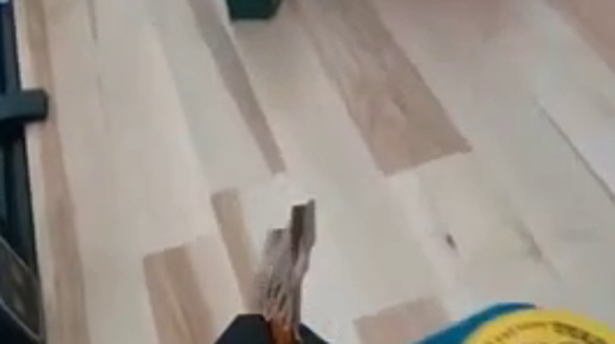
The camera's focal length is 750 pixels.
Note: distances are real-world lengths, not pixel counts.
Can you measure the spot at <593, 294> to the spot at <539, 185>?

2.5 in

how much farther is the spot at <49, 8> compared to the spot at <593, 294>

It's 8.7 in deeper.

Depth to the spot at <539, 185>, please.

Roughly 14.8 in.

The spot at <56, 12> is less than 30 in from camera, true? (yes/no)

yes

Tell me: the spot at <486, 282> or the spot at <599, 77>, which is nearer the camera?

Should be the spot at <486, 282>.

